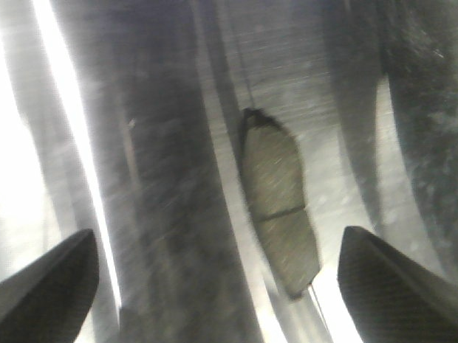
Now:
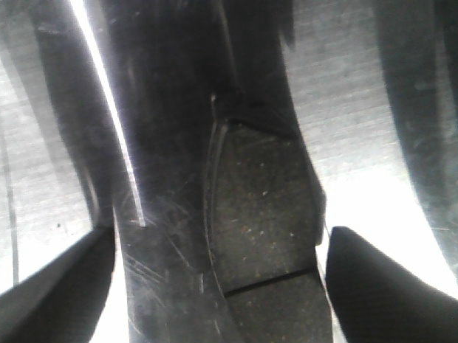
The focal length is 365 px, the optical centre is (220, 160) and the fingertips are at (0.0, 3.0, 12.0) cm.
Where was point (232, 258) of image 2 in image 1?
[264, 197]
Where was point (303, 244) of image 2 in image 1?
[300, 190]
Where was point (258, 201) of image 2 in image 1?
[276, 163]
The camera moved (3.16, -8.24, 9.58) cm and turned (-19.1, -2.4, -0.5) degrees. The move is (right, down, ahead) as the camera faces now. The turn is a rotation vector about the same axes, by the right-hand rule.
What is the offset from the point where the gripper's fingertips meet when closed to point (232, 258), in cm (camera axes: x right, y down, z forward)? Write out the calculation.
In image 1: (264, 197)
Lens distortion: small
With the camera's turn undone = (264, 197) rotated by (19.1, 2.4, 0.5) degrees = (281, 74)
Disparity in y = 74 - 258 = -184 px
Pixels from centre = 74 - 160 = -86 px
Depth = (focal length × move down - pixels from centre × move ahead) / disparity = (365 × (-8.24) - (-86) × 9.58) / (-184) = (-3007.6 - (-823.88)) / (-184) = -2183.72 / (-184) = 11.9 cm
Right of the camera = (x - centre x) × depth / focal length = (232 - 220) × 11.9 / 365 = 0.4 cm
Down from the camera = (y - centre y) × depth / focal length = (258 - 160) × 11.9 / 365 = 3.2 cm
Offset = (right, down, depth) - fingertips = (0.4, 3.2, 11.9) - (0.0, 3.0, 12.0) = (0.4, 0.2, -0.1) cm
Between the fingers? yes
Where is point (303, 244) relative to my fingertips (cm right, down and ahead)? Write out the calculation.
In image 1: (300, 190)
Lens distortion: small
With the camera's turn undone = (300, 190) rotated by (19.1, 2.4, 0.5) degrees = (319, 67)
Disparity in y = 67 - 244 = -177 px
Pixels from centre = 67 - 160 = -93 px
Depth = (focal length × move down - pixels from centre × move ahead) / disparity = (365 × (-8.24) - (-93) × 9.58) / (-177) = (-3007.6 - (-890.94)) / (-177) = -2116.66 / (-177) = 12.0 cm
Right of the camera = (x - centre x) × depth / focal length = (303 - 220) × 12.0 / 365 = 2.7 cm
Down from the camera = (y - centre y) × depth / focal length = (244 - 160) × 12.0 / 365 = 2.8 cm
Offset = (right, down, depth) - fingertips = (2.7, 2.8, 12.0) - (0.0, 3.0, 12.0) = (2.7, -0.2, 0.0) cm
Between the fingers? maybe
